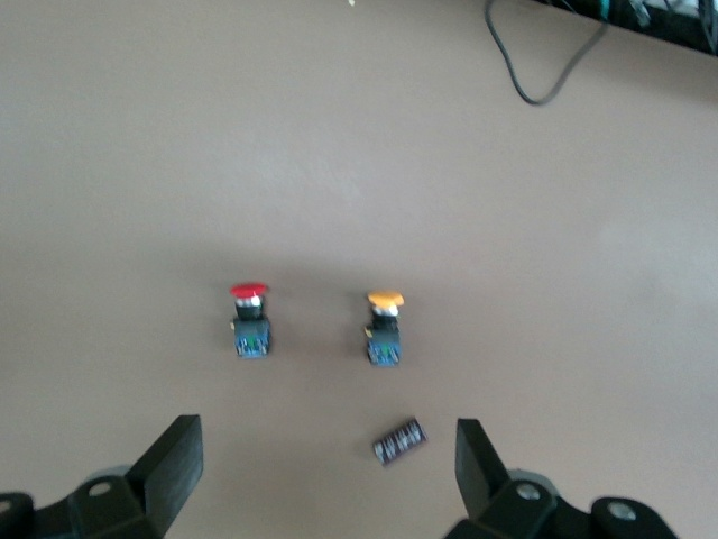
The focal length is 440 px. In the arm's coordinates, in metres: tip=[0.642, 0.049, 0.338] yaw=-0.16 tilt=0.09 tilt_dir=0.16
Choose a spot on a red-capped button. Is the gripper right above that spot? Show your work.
Red-capped button: pixel (245, 291)
Going straight down, the gripper lands at: (323, 298)
Error right in the image ~ -0.084 m
Error up in the image ~ 0.013 m
Image right, in the arm's axes = (cos(yaw), sin(yaw)) = (cos(-0.16), sin(-0.16)) = (0.987, -0.159)
Image up, in the arm's axes = (-sin(yaw), cos(yaw)) = (0.159, 0.987)
Move = error right * image right + error up * image up = -0.084 * (0.987, -0.159) + 0.013 * (0.159, 0.987) = (-0.081, 0.026) m
Goal = tip + move = (0.642, 0.049) + (-0.081, 0.026) = (0.561, 0.075) m
Length of the move = sqrt((-0.081)**2 + 0.026**2) = 0.085 m
Lined up (within 0.02 m)? 0.085 >= 0.02, so no
